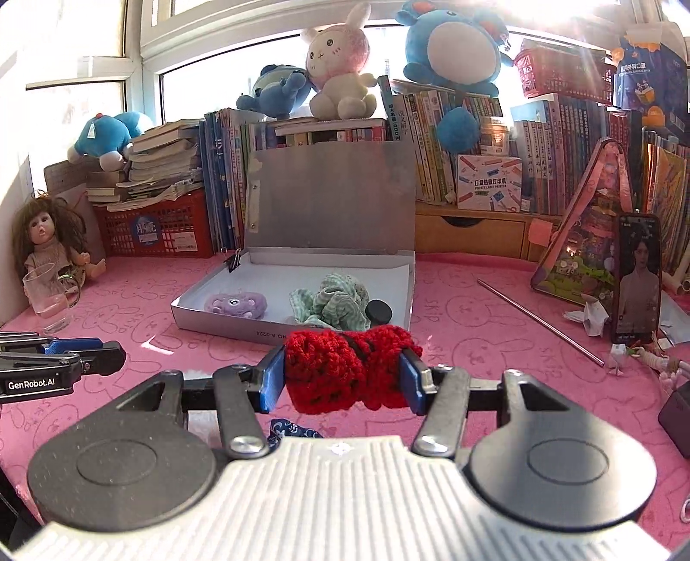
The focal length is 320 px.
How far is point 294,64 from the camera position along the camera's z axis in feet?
2.18

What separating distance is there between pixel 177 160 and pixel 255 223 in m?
0.22

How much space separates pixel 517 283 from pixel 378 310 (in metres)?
0.25

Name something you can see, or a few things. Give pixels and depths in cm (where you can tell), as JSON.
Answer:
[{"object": "metal rod", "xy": [540, 321], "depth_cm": 35.4}, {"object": "glass", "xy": [47, 296]}, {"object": "box", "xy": [224, 322], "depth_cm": 35.7}]

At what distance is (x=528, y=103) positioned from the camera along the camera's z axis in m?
0.48

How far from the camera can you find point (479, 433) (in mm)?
226

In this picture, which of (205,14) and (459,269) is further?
(205,14)

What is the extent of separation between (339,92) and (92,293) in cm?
62.7

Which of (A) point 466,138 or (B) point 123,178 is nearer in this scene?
(A) point 466,138

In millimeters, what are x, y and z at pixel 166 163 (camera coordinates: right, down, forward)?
(-363, -230, 570)

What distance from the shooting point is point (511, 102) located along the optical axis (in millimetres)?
527

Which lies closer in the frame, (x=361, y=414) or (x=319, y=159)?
(x=361, y=414)

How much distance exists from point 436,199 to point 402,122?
6.25 inches

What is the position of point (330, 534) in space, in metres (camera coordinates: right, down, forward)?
(-0.002, 0.037, 0.035)

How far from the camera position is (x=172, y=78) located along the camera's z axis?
74.8 cm

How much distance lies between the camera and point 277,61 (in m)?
0.67

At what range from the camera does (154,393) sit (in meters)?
0.08

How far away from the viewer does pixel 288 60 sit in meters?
0.66
